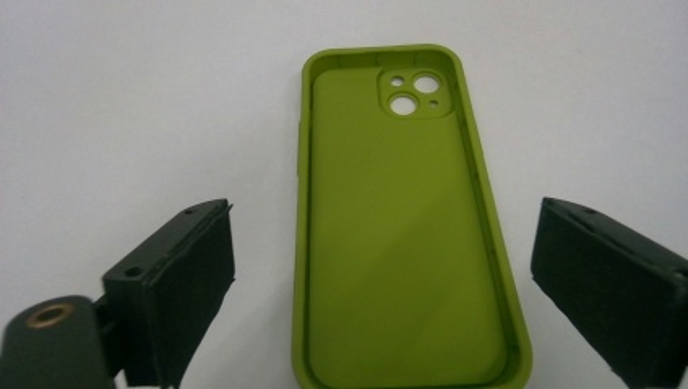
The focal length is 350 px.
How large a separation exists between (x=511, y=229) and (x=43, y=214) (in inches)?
7.88

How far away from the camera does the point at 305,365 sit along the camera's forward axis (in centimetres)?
11.7

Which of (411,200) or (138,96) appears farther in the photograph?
(138,96)

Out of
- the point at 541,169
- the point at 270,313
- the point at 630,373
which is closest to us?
the point at 630,373

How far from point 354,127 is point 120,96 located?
0.125 m

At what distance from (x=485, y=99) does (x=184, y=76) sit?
0.156 m

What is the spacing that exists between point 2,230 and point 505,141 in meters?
0.224

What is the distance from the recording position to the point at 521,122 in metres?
0.162

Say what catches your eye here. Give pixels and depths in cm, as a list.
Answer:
- case (406,243): 13.8 cm

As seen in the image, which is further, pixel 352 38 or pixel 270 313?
pixel 352 38

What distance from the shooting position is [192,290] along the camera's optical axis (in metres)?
0.072

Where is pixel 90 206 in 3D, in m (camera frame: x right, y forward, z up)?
(-0.113, 0.155, -0.005)

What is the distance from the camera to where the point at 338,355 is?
121 mm

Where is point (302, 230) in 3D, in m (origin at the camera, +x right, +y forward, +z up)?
(-0.016, 0.139, -0.014)

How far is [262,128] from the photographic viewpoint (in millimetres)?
169

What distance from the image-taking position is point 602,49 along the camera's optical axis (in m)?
0.180

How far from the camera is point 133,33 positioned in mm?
206

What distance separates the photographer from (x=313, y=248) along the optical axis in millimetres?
139
